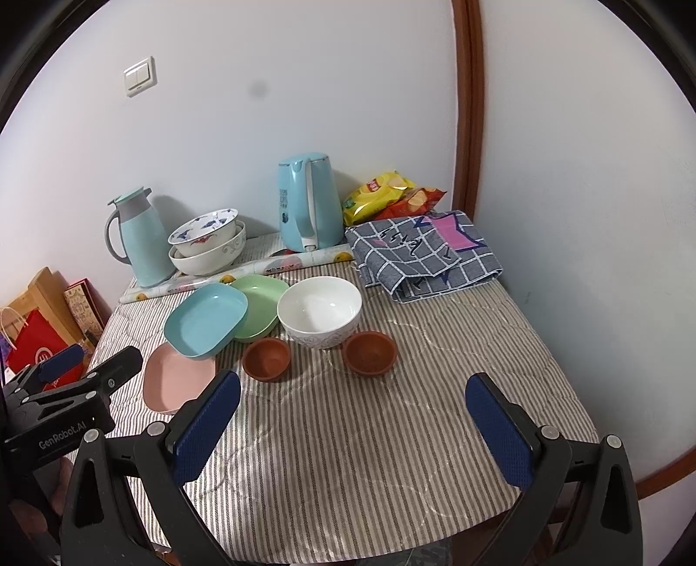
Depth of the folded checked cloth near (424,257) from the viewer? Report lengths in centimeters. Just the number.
48.7
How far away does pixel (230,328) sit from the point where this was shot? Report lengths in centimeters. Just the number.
34.4
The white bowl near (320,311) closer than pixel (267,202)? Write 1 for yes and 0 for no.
1
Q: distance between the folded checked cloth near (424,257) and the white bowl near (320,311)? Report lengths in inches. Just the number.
8.6
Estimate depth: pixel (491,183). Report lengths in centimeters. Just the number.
57.7
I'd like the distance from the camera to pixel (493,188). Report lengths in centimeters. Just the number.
57.5
